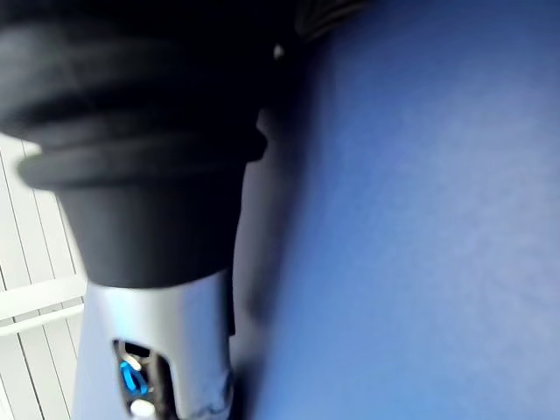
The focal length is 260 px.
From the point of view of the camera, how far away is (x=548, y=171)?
6.7cm

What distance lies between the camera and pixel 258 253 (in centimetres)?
14.8

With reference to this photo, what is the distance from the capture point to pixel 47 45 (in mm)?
79

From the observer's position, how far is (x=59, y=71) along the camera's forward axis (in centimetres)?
8.1

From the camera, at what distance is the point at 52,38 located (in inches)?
3.11

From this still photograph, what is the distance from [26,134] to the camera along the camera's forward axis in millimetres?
90

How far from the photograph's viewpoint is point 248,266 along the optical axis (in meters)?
0.155

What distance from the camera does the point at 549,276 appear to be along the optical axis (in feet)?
0.223

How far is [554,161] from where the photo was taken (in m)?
0.066
